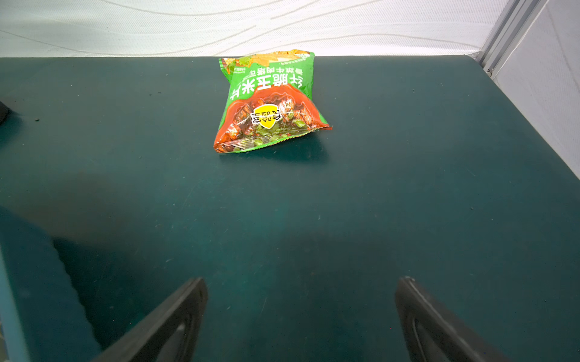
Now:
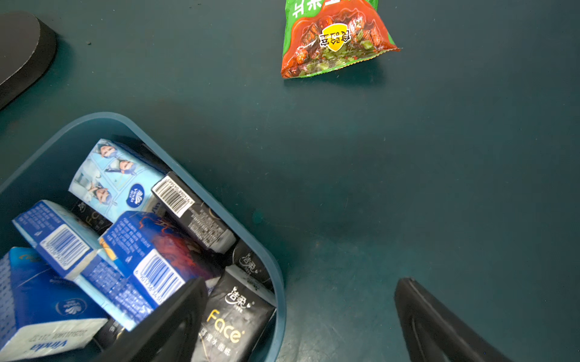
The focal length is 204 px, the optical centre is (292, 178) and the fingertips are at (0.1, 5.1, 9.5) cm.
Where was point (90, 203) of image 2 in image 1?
out of view
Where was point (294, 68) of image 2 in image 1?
[228, 143]
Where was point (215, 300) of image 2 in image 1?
out of view
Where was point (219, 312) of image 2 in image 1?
out of view
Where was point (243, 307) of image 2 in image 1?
out of view
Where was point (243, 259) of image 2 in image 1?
out of view
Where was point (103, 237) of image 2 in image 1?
out of view
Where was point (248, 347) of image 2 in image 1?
out of view
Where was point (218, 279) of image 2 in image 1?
out of view
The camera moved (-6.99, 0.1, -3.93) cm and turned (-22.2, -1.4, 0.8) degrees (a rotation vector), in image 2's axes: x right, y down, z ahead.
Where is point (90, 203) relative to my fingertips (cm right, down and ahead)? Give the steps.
In image 1: out of view, so can't triangulate
Depth ~ 17.5 cm
Right of the camera = (x - centre x) * depth / focal length = (90 - 292) * 17.5 / 204 = -17.3 cm
Down from the camera = (y - centre y) * depth / focal length = (203 - 178) * 17.5 / 204 = 2.1 cm
From the fingertips = (right, down, depth) - fingertips = (-17.3, 2.1, 17.5) - (0.1, 5.1, 9.5) = (-17.4, -3.0, 8.0) cm
Would closing now pinch that exact spot? no
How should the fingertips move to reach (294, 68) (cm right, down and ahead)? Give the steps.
In image 1: (228, 143)
Lens distortion: small
Without the rotation = (228, 143) rotated by (22.2, 1.4, -0.8) degrees = (223, 53)
Disparity in x = 223 - 294 = -71 px
Pixels from centre = 223 - 292 = -69 px
Depth = (focal length * move right - pixels from centre * move ahead) / disparity = (204 * (-6.99) - (-69) * (-3.93)) / (-71) = (-1425.96 - 271.17) / (-71) = -1697.13 / (-71) = 23.9 cm
Right of the camera ~ 0.3 cm
Down from the camera ~ -12.1 cm
From the fingertips = (right, down, depth) - fingertips = (0.3, -12.1, 23.9) - (0.1, 5.1, 9.5) = (0.2, -17.2, 14.4) cm
Would closing now pinch that exact spot? no
